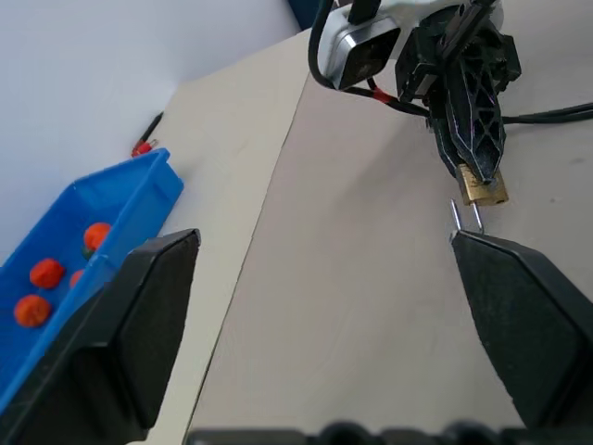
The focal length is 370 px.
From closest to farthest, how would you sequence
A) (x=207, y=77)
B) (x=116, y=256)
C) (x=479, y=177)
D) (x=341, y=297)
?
(x=479, y=177)
(x=341, y=297)
(x=116, y=256)
(x=207, y=77)

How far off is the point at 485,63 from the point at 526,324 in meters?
0.177

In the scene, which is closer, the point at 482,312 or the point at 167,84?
the point at 482,312

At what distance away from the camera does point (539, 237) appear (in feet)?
0.722

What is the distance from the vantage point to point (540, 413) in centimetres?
6.8

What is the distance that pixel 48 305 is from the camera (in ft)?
1.627

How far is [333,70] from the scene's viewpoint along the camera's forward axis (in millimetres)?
222

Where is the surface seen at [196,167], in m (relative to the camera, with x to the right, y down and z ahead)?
(-0.159, -0.087, 0.571)

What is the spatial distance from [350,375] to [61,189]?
622 millimetres

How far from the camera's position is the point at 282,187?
1.361ft

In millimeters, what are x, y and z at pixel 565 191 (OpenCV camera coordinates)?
(172, -20, 231)

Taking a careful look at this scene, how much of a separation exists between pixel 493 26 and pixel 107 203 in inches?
24.48

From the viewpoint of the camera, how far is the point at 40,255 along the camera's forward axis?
1.851 feet

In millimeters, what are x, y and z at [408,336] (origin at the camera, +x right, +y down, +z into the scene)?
(70, 72, 230)

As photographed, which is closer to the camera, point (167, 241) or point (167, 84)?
point (167, 241)

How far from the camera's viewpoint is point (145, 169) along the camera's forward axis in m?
0.552

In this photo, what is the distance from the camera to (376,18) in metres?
0.207

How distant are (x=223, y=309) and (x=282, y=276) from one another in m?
0.065

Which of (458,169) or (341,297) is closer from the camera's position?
(458,169)

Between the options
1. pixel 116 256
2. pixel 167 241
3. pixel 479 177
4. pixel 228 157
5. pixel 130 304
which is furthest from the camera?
pixel 228 157

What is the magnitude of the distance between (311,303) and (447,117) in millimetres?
166

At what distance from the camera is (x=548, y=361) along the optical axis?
66mm

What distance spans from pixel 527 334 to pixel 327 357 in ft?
0.638
